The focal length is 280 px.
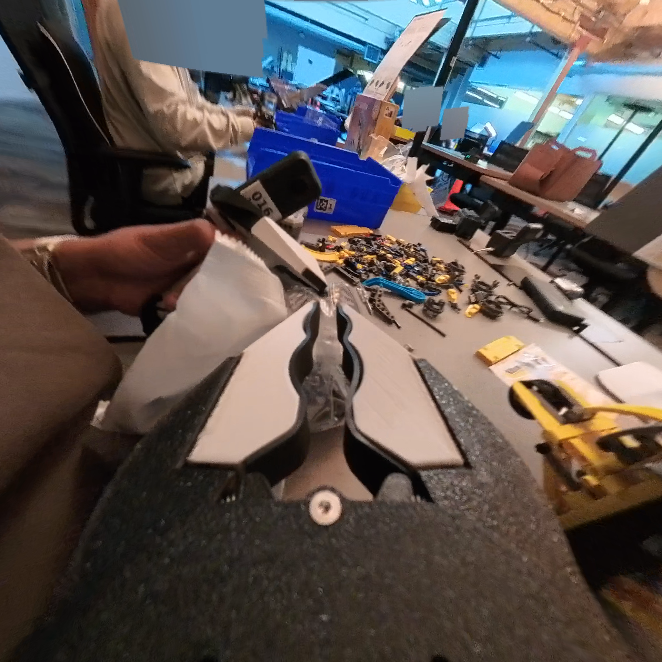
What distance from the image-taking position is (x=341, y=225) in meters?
0.582

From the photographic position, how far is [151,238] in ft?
0.647

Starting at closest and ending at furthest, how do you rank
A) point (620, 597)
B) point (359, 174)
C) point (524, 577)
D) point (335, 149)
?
1. point (524, 577)
2. point (620, 597)
3. point (359, 174)
4. point (335, 149)

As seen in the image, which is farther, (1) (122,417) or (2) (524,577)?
(1) (122,417)

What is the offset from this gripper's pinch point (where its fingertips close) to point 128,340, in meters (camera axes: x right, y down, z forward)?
(-0.197, 0.023, 0.118)

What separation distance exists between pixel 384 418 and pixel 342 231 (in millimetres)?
511

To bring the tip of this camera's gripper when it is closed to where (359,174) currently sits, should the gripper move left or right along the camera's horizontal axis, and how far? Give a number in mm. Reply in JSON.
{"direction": "right", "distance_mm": 53}

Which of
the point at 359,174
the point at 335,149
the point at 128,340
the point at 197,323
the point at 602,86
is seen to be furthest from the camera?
the point at 602,86

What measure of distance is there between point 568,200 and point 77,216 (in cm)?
281.2

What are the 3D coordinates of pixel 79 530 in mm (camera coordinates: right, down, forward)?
(-119, 94, 131)

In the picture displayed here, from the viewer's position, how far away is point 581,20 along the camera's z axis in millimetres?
4653

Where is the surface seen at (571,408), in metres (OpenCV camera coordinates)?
(0.179, 0.058, 0.207)

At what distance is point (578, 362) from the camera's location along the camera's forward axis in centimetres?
39.9

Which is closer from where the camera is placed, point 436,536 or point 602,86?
point 436,536

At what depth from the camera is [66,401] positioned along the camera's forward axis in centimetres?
14.1

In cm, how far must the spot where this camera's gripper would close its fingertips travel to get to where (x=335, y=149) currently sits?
65.5

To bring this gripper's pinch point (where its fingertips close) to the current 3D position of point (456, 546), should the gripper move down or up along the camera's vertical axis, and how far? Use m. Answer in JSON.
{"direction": "down", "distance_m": 0.051}

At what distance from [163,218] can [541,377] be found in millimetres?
1220

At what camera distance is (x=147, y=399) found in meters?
0.117

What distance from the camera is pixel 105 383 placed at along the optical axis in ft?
0.562

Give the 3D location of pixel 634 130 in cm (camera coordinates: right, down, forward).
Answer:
(478.1, -315.9, 436.9)

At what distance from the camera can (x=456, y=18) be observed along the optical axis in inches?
173.52

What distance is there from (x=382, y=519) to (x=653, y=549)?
190mm

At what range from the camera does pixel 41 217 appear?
1619mm

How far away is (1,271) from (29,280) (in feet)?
0.037

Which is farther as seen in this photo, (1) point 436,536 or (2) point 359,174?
(2) point 359,174
